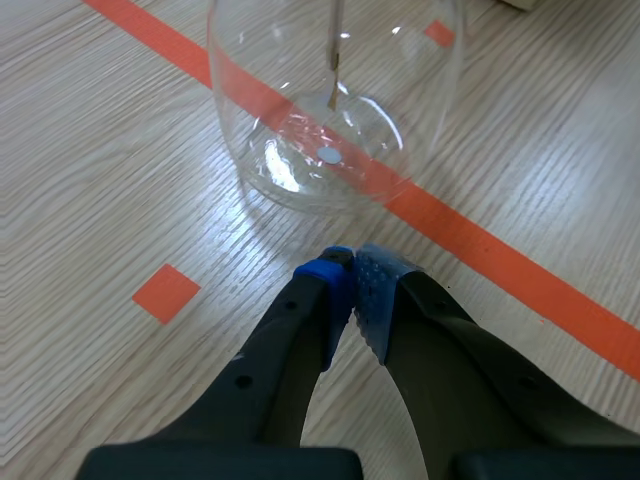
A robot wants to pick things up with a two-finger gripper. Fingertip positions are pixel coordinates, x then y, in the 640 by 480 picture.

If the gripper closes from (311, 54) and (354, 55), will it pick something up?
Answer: Yes

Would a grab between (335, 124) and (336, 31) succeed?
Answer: Yes

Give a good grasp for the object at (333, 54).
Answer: [[318, 119], [345, 34]]

